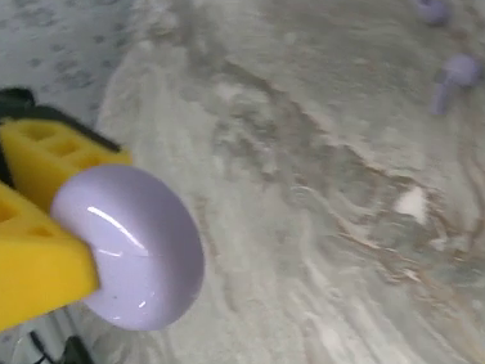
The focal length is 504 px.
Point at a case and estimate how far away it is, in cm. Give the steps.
Position in the image: (134, 247)
Opposite edges: (101, 164), (165, 325)
Apparent size = sqrt((165 - 101)**2 + (325 - 164)**2) = 173 px
Actual size ~ 4.8 cm
Depth = focal length * actual size / apparent size = 504 * 4.8 / 173 = 14.0 cm
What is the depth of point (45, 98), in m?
0.664
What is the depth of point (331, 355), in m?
0.291
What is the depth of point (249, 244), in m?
0.366
